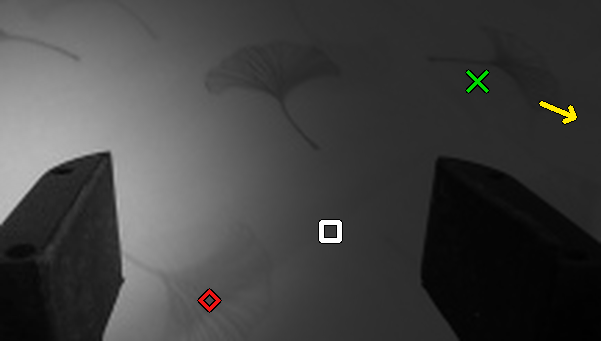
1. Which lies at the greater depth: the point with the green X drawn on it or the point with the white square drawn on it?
point with the green X drawn on it
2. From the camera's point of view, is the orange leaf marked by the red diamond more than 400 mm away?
Nope.
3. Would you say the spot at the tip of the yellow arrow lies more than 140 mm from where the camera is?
Yep.
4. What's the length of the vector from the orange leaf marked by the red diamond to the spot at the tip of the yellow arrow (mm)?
173
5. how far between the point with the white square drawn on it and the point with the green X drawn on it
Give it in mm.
105
